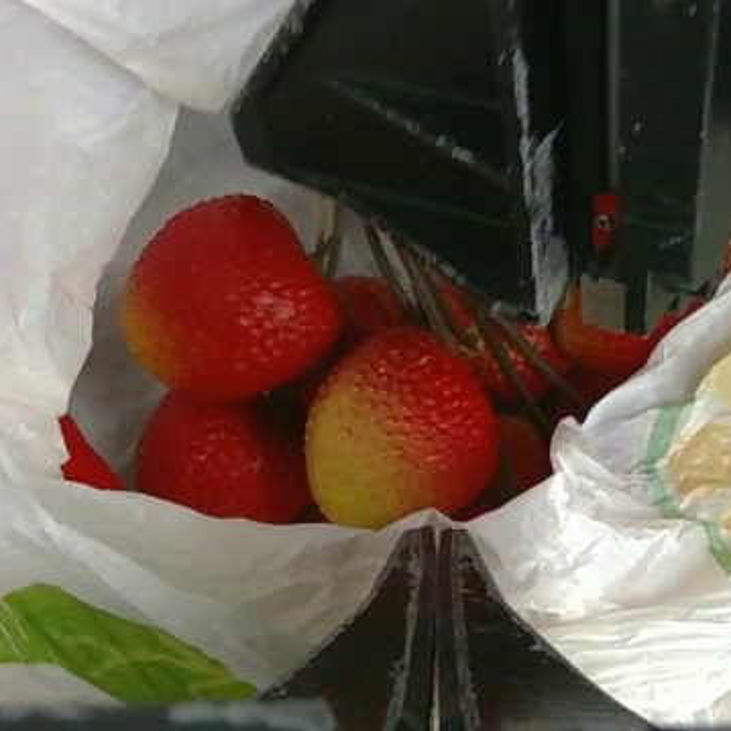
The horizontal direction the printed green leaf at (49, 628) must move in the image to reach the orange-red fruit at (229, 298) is right.
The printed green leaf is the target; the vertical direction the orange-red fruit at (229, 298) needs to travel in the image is down.
